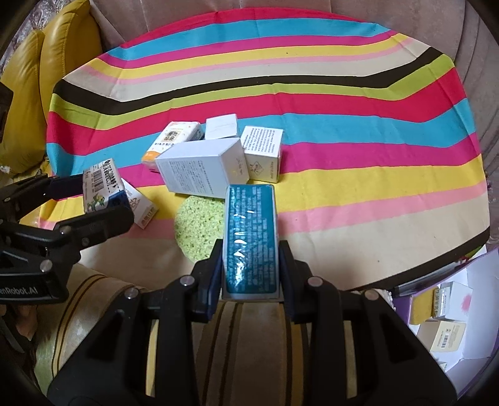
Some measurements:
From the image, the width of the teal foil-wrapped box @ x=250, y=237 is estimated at 0.03 m.
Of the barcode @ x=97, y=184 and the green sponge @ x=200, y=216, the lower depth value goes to the barcode.
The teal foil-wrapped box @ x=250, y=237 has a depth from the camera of 0.10 m.
